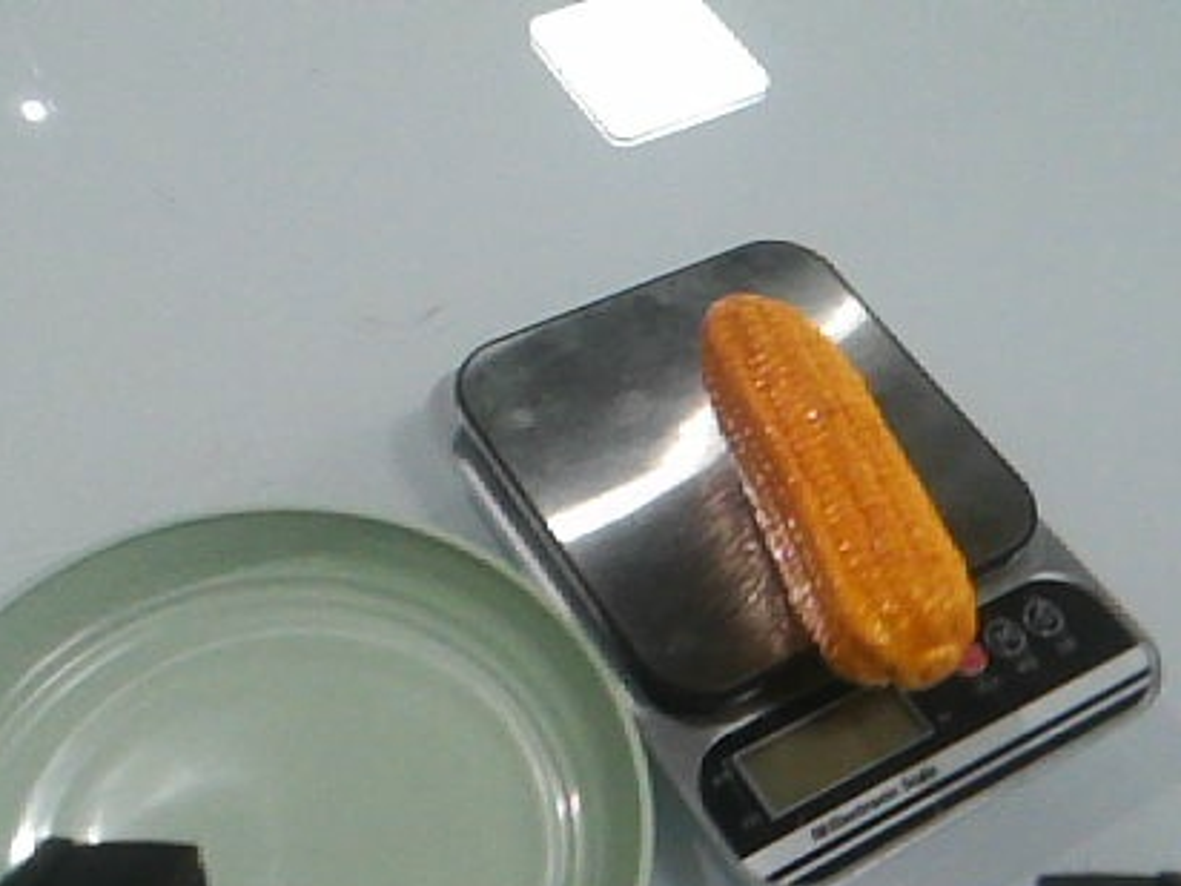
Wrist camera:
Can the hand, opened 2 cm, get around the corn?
No

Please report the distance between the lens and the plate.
39.9 cm

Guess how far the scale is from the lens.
41.1 cm

